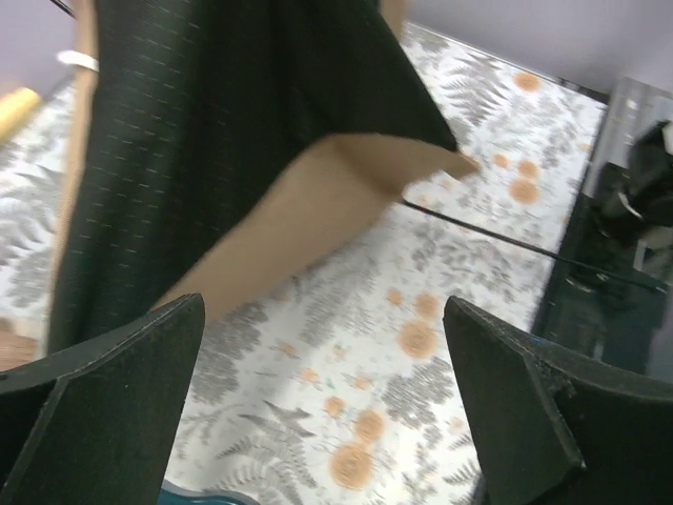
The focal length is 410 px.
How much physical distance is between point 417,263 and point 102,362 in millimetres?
439

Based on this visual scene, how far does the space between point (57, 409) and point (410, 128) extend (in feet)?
1.002

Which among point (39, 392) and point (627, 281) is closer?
point (39, 392)

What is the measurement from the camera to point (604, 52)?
63.6cm

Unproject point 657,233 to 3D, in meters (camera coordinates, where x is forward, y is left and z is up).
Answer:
(0.503, -0.407, 0.029)

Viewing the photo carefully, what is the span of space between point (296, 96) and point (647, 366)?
478mm

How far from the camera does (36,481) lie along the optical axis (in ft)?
0.222

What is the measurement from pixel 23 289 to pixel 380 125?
0.425 m

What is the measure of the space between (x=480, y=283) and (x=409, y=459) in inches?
8.39

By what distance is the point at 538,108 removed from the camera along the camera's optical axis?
24.43 inches

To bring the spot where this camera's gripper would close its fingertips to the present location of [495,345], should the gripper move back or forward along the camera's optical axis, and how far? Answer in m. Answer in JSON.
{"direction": "back", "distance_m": 0.044}

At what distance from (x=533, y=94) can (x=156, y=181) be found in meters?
0.623

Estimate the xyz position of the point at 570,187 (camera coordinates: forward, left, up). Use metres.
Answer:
(0.559, -0.331, 0.094)

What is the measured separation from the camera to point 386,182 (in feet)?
1.294

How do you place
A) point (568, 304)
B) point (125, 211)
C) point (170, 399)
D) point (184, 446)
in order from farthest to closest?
1. point (568, 304)
2. point (184, 446)
3. point (125, 211)
4. point (170, 399)

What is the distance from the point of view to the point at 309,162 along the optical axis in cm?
31.7

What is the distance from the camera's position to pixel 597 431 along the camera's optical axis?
6.6 cm

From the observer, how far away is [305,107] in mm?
293

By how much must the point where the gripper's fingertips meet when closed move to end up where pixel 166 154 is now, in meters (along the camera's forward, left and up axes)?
(0.063, 0.082, 0.071)

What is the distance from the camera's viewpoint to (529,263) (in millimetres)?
505

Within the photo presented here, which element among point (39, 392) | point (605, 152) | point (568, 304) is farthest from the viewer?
point (605, 152)

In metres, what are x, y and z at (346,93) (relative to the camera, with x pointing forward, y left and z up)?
(0.298, -0.013, 0.118)

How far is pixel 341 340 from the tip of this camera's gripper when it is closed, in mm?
310

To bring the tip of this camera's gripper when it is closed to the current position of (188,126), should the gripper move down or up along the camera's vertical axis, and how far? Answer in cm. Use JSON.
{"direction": "up", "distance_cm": 8.6}

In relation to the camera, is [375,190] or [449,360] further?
[449,360]

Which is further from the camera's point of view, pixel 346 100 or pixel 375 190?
pixel 375 190

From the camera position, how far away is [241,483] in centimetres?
38.5
